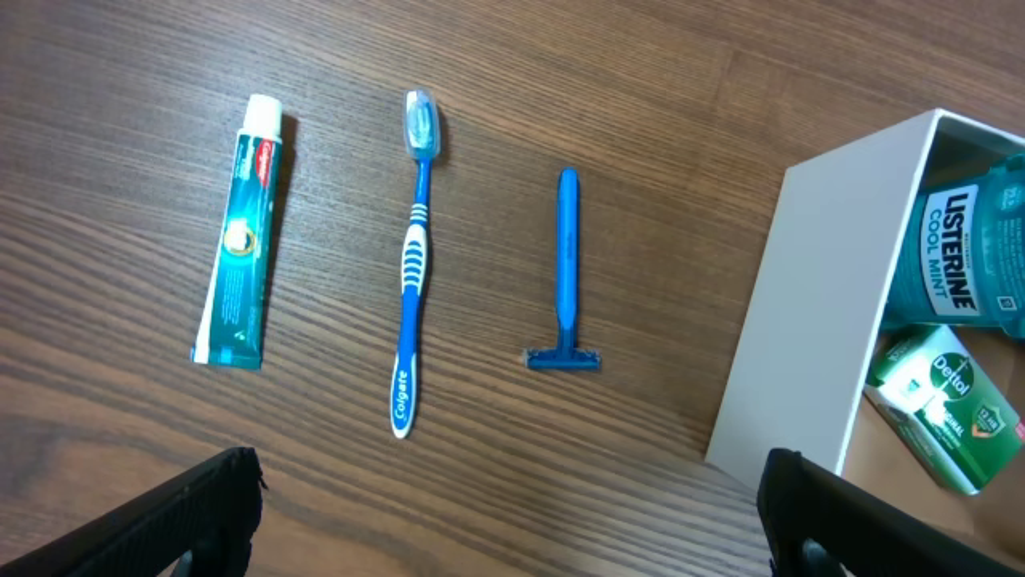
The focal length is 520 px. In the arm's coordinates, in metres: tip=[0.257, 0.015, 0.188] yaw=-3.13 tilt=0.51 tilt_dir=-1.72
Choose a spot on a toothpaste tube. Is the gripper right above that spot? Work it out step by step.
Toothpaste tube: at (229, 338)
Spot straight below the gripper: (479, 366)
Gap right in the picture ≈ -0.133 m
Gap up in the picture ≈ 0.016 m
Picture right, in the arm's axes = (cos(yaw), sin(yaw)) = (cos(-3.13), sin(-3.13)) = (-1.000, -0.012)
Picture up, in the arm's axes = (-sin(yaw), cos(yaw)) = (0.012, -1.000)
Move = gap right × picture right + gap up × picture up = -0.133 × (-1.000, -0.012) + 0.016 × (0.012, -1.000) = (0.133, -0.014) m
Goal = tip + move = (0.257, 0.015) + (0.133, -0.014) = (0.390, 0.001) m
Distance to move = √(0.133² + (-0.014)²) = 0.134 m
Lined up (within 0.02 m)? 0.134 ≥ 0.02, so no
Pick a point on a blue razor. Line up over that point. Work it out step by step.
Blue razor: at (564, 358)
Spot straight below the gripper: (479, 366)
Gap right in the picture ≈ 0.048 m
Gap up in the picture ≈ 0.005 m
Picture right, in the arm's axes = (cos(yaw), sin(yaw)) = (cos(-3.13), sin(-3.13)) = (-1.000, -0.012)
Picture up, in the arm's axes = (-sin(yaw), cos(yaw)) = (0.012, -1.000)
Move = gap right × picture right + gap up × picture up = 0.048 × (-1.000, -0.012) + 0.005 × (0.012, -1.000) = (-0.048, -0.006) m
Goal = tip + move = (0.257, 0.015) + (-0.048, -0.006) = (0.209, 0.009) m
Distance to move = √((-0.048)² + (-0.006)²) = 0.048 m
Lined up to begin with (within 0.02 m)? 0.048 ≥ 0.02, so no
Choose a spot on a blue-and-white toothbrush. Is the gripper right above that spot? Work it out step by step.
Blue-and-white toothbrush: at (422, 109)
Spot straight below the gripper: (479, 366)
Gap right in the picture ≈ -0.032 m
Gap up in the picture ≈ 0.138 m
Picture right, in the arm's axes = (cos(yaw), sin(yaw)) = (cos(-3.13), sin(-3.13)) = (-1.000, -0.012)
Picture up, in the arm's axes = (-sin(yaw), cos(yaw)) = (0.012, -1.000)
Move = gap right × picture right + gap up × picture up = -0.032 × (-1.000, -0.012) + 0.138 × (0.012, -1.000) = (0.034, -0.138) m
Goal = tip + move = (0.257, 0.015) + (0.034, -0.138) = (0.291, -0.123) m
Distance to move = √(0.034² + (-0.138)²) = 0.142 m
Lined up (within 0.02 m)? 0.142 ≥ 0.02, so no
